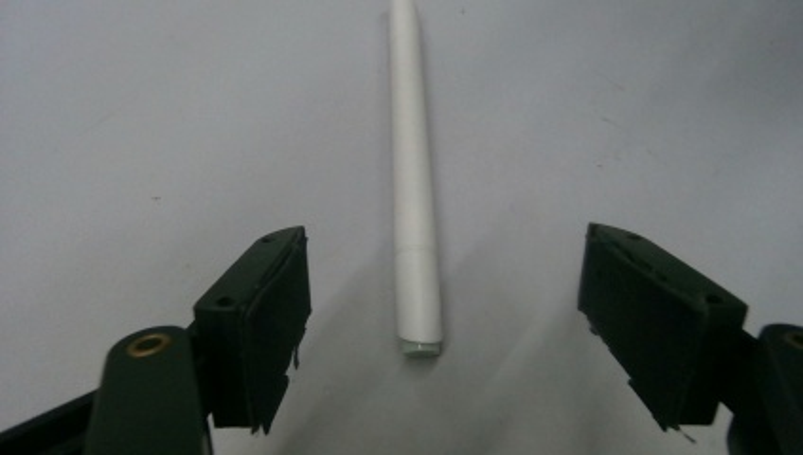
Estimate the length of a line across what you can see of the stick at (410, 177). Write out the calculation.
Physical span ≈ 1.2 cm
Edge pixels: (395, 178), (430, 177)
Apparent span = √((430 − 395)² + (178 − 177)²) = 35 px
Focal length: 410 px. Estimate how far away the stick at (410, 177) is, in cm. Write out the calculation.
Depth = focal length × physical span / apparent span = 410 × 1.2 / 35 = 14.1 cm
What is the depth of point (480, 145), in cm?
14.9
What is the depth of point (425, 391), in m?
0.11
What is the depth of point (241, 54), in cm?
17.3
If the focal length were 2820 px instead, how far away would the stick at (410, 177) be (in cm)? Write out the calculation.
Depth = focal length × physical span / apparent span = 2820 × 1.2 / 35 = 96.7 cm
